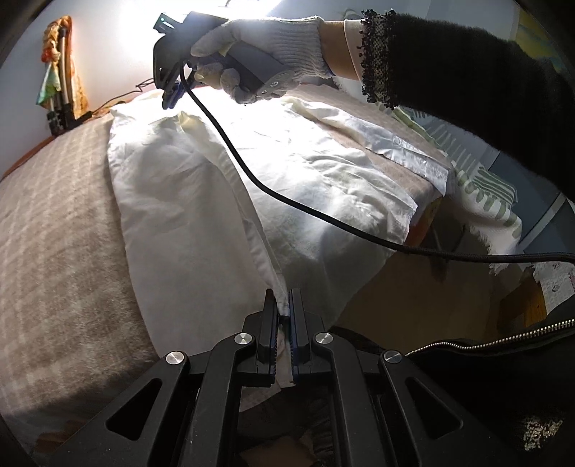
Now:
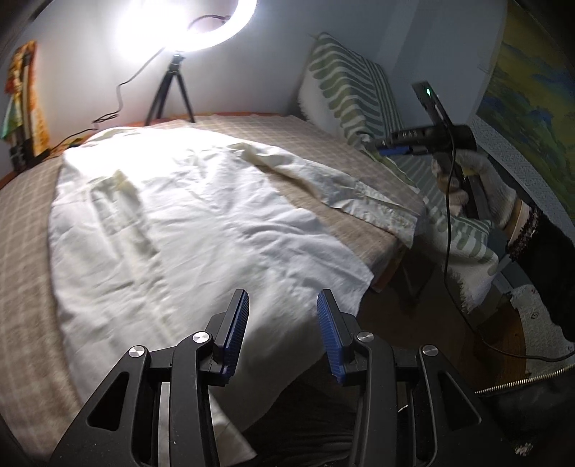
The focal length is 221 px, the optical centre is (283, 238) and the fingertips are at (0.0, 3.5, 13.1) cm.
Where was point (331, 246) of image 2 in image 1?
[381, 176]
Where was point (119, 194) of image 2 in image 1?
[183, 130]
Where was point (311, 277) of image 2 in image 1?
[369, 195]
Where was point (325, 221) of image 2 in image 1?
[372, 161]
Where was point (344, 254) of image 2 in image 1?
[392, 184]
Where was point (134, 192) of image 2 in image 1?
[201, 125]
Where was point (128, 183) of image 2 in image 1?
[193, 120]
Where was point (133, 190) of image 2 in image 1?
[199, 124]
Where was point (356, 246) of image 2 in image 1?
[400, 182]
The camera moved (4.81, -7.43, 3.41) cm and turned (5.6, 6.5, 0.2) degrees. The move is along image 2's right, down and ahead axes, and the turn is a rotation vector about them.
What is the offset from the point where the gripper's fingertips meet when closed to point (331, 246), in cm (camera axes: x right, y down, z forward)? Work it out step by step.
Match in image 1: (381, 176)
Lens distortion: too large to triangulate
Depth by eye ≈ 29.4 cm
Right of the camera = (x - centre x) · depth / focal length = (331 - 283) · 29.4 / 221 = 6.4 cm
Down from the camera = (y - centre y) · depth / focal length = (246 - 238) · 29.4 / 221 = 1.1 cm
From the fingertips = (right, down, depth) - fingertips = (6.4, 1.1, 29.4) - (0.0, 3.5, 13.1) = (6.4, -2.4, 16.3) cm
Between the fingers? no
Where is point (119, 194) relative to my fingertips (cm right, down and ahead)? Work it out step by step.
Match in image 1: (183, 130)
Lens distortion: too large to triangulate
Depth by eye ≈ 23.6 cm
Right of the camera ≈ -22.5 cm
Down from the camera ≈ -6.0 cm
From the fingertips = (right, down, depth) - fingertips = (-22.5, -6.0, 23.6) - (0.0, 3.5, 13.1) = (-22.5, -9.5, 10.5) cm
Between the fingers? no
